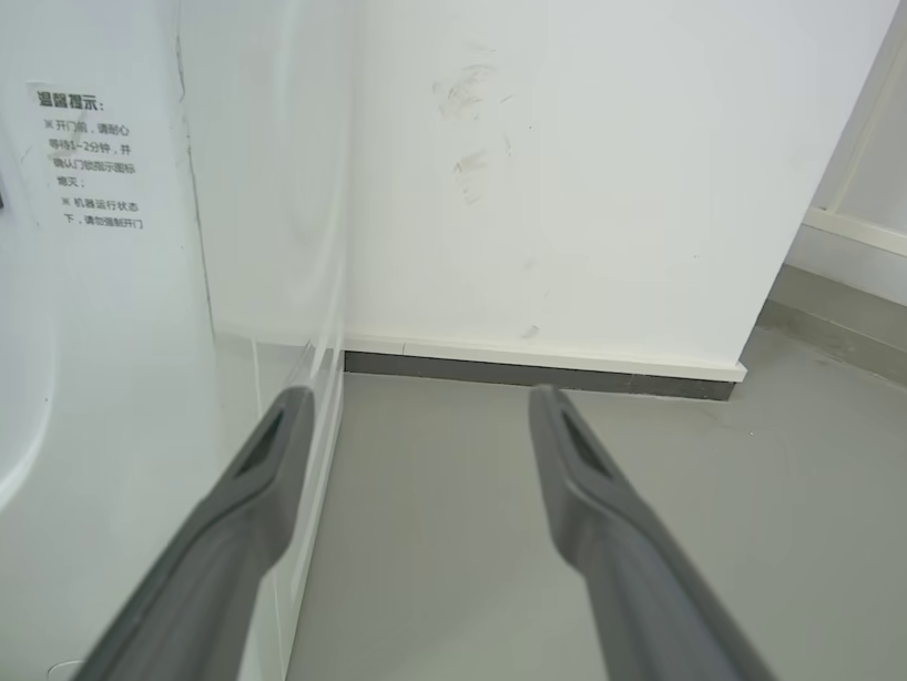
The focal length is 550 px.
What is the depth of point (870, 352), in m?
1.133
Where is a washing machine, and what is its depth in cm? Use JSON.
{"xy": [29, 158], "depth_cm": 19.4}
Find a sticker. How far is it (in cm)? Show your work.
Location: (88, 138)
Edges: (74, 88), (109, 231)
Size in the image = sqrt((109 - 74)^2 + (231 - 88)^2) = 147 px
Actual size: about 5.0 cm
Distance = focal length * actual size / size in the image = 550 * 5.0 / 147 = 18.7 cm
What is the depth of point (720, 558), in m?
0.702
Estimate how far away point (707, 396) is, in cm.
100.5
